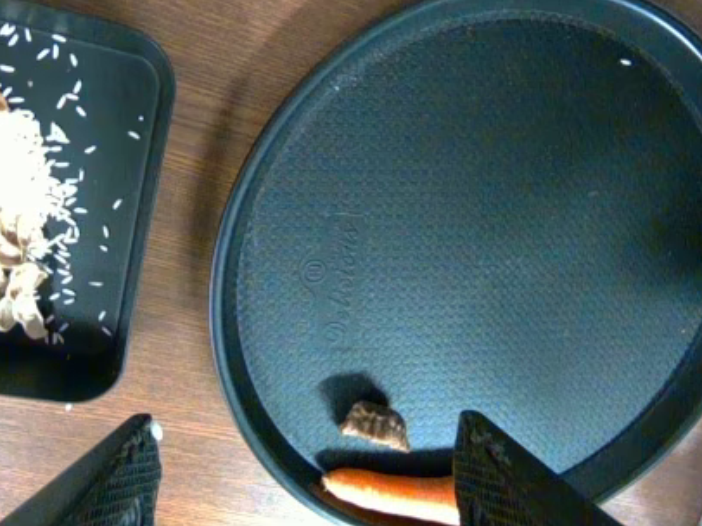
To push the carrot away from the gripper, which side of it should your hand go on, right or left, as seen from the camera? Left.
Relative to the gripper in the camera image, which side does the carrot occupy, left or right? Right.
